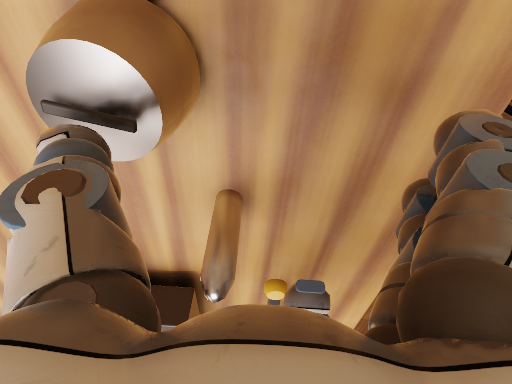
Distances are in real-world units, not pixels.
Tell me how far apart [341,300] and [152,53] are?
0.324 metres

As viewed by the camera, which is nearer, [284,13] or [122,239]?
[122,239]

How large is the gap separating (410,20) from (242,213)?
17.0 cm

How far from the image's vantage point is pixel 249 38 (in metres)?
0.149

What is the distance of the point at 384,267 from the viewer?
288 mm

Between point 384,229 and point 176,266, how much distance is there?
0.689 feet

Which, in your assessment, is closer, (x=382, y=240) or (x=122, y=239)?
(x=122, y=239)

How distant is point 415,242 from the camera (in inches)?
3.50

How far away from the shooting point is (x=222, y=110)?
0.178m

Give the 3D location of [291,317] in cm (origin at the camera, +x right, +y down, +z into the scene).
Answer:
(0.5, 1.8, 4.1)

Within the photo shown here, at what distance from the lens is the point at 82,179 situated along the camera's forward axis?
3.02 inches

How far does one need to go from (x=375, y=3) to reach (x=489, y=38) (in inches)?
2.52

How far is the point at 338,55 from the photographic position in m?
0.153

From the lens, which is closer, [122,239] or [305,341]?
[305,341]

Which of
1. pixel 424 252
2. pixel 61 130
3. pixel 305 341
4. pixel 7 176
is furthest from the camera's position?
pixel 7 176

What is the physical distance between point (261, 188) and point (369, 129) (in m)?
0.088

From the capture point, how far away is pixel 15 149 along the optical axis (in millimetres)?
204

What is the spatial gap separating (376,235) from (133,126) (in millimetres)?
220

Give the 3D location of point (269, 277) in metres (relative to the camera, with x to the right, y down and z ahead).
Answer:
(0.015, 0.094, 0.309)

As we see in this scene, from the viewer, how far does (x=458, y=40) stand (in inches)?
5.77

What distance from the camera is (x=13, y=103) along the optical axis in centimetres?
18.0

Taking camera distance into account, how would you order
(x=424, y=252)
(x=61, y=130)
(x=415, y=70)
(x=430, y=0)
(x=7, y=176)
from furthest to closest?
(x=7, y=176)
(x=415, y=70)
(x=430, y=0)
(x=61, y=130)
(x=424, y=252)

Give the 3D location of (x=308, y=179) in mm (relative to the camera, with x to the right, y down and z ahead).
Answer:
(40, -9, 213)
